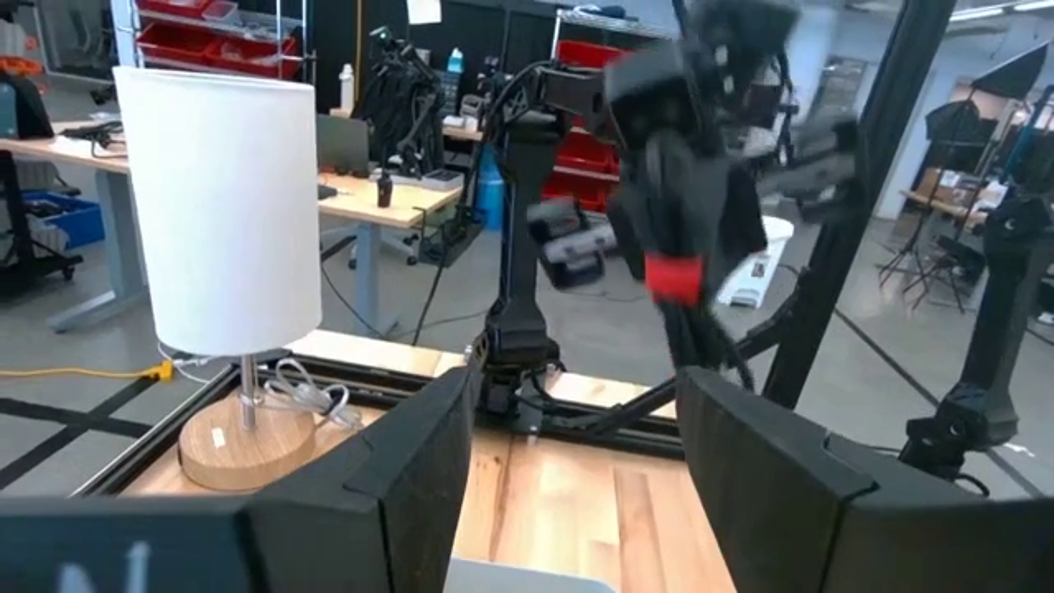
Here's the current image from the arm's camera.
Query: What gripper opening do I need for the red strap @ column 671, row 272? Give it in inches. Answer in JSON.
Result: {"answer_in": 1.0}
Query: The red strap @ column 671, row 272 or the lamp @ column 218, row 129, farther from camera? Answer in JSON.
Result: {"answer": "lamp"}
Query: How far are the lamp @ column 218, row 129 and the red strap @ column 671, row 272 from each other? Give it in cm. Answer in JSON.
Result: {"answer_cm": 38.5}
